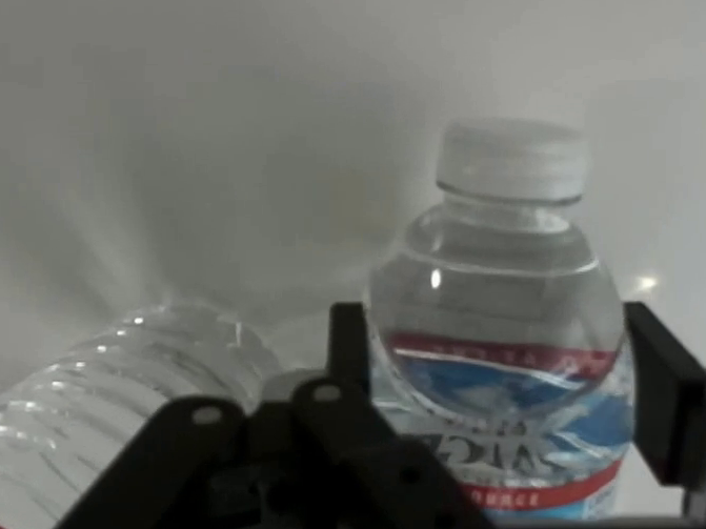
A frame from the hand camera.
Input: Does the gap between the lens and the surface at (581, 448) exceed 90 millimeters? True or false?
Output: True.
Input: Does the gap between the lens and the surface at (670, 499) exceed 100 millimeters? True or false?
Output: True.
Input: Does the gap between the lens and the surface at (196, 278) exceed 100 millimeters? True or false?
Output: True.
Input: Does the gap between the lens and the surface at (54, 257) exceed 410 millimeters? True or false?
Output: False.
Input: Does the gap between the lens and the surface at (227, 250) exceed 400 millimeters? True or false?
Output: False.
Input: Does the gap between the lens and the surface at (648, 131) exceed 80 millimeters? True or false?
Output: True.
